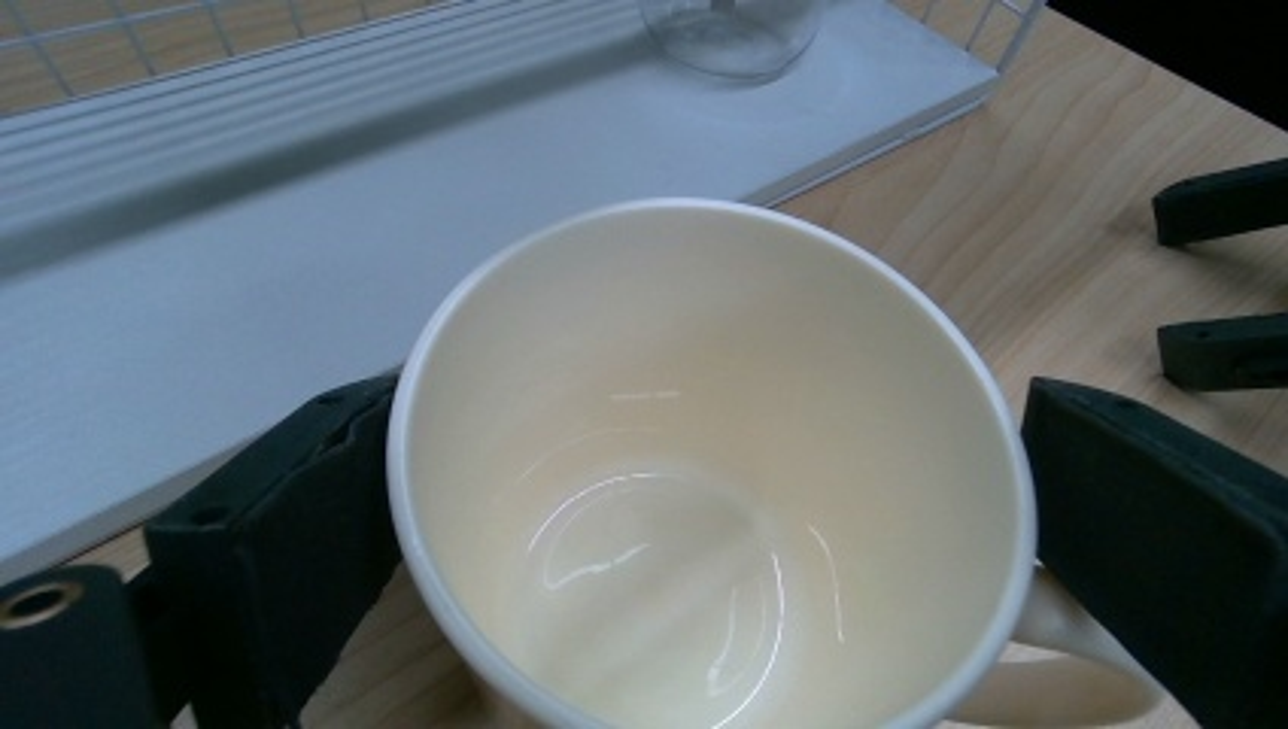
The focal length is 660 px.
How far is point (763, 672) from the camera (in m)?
0.121
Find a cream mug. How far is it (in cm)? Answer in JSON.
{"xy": [712, 490], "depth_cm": 14.6}
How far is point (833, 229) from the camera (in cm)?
24.0
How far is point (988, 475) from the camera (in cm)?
8.8
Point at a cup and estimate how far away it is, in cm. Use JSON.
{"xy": [739, 37], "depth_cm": 25.6}
